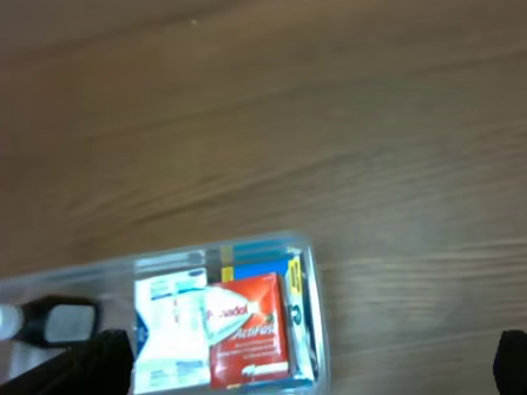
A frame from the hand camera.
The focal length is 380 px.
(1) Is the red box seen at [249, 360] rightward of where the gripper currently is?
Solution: no
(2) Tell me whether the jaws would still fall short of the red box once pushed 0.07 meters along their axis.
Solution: yes
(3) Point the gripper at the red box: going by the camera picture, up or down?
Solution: down
